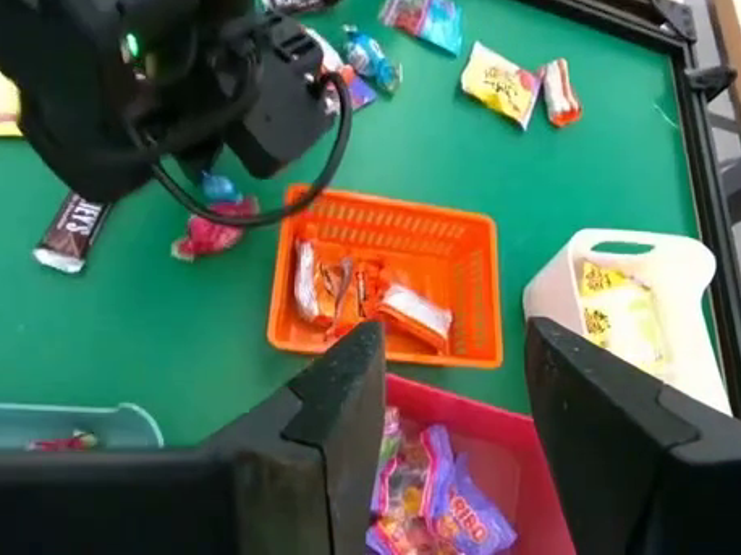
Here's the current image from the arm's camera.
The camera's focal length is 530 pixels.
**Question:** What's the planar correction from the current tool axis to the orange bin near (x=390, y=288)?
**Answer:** Left by 2.0 centimeters; down by 9.5 centimeters.

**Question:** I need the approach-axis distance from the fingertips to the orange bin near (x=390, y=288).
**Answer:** 25.2 centimeters.

